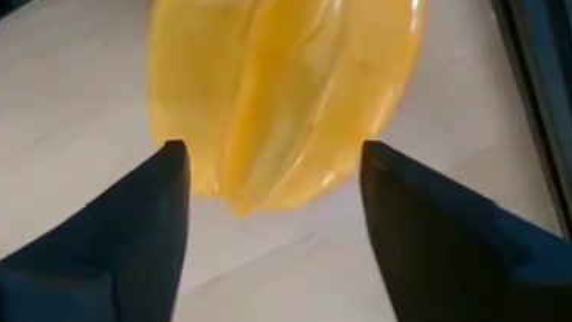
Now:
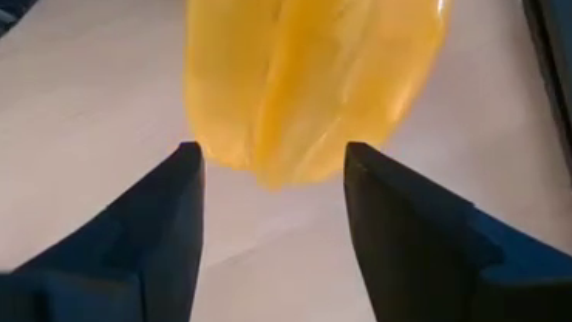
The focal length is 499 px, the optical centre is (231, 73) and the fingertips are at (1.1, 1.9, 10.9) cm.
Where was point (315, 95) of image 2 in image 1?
[286, 118]
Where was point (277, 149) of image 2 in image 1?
[248, 174]
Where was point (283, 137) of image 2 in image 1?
[255, 161]
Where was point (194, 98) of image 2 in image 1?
[160, 123]
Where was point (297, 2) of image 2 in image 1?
[265, 23]
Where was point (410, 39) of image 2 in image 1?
[381, 62]
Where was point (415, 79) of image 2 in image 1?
[387, 102]
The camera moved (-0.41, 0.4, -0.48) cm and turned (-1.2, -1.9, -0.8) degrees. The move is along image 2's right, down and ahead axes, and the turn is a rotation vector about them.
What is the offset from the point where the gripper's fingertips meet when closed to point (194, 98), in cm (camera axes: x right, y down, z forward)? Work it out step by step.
Match in image 1: (160, 123)
Lens distortion: small
Corrected for the turn = (160, 123) rotated by (1.2, 1.9, 0.8) degrees = (176, 111)
Parallax in x = 176 - 194 = -18 px
Pixels from centre = 176 - 231 = -55 px
Depth = (focal length * move right - pixels from centre * move ahead) / parallax = (499 * (-0.41) - (-55) * (-0.48)) / (-18) = (-204.59 - 26.4) / (-18) = -230.99 / (-18) = 12.8 cm
Right of the camera = (x - centre x) * depth / focal length = (194 - 231) * 12.8 / 499 = -0.9 cm
Down from the camera = (y - centre y) * depth / focal length = (98 - 73) * 12.8 / 499 = 0.6 cm
Offset = (right, down, depth) - fingertips = (-0.9, 0.6, 12.8) - (1.1, 1.9, 10.9) = (-2.0, -1.3, 1.9) cm
Between the fingers? no
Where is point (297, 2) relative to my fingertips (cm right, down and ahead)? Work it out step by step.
Match in image 1: (265, 23)
Lens distortion: small
Corrected for the turn = (265, 23) rotated by (1.2, 1.9, 0.8) degrees = (283, 13)
Parallax in x = 283 - 297 = -14 px
Pixels from centre = 283 - 231 = 52 px
Depth = (focal length * move right - pixels from centre * move ahead) / parallax = (499 * (-0.41) - 52 * (-0.48)) / (-14) = (-204.59 - (-24.96)) / (-14) = -179.63 / (-14) = 12.8 cm
Right of the camera = (x - centre x) * depth / focal length = (297 - 231) * 12.8 / 499 = 1.7 cm
Down from the camera = (y - centre y) * depth / focal length = (2 - 73) * 12.8 / 499 = -1.8 cm
Offset = (right, down, depth) - fingertips = (1.7, -1.8, 12.8) - (1.1, 1.9, 10.9) = (0.6, -3.7, 1.9) cm
Between the fingers? no
